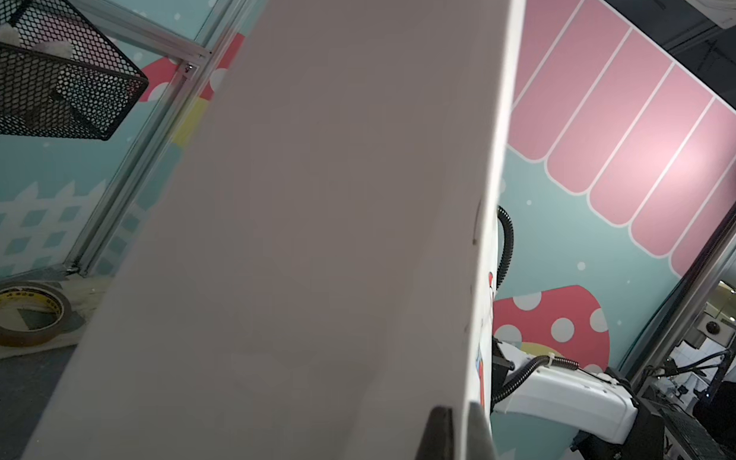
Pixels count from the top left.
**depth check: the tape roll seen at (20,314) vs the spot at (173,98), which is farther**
spot at (173,98)

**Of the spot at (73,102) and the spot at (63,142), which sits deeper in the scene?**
spot at (63,142)

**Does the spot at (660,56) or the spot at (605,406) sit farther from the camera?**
spot at (660,56)

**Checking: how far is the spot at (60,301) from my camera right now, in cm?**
70.8

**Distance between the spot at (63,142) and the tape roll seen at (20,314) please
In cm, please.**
23.7

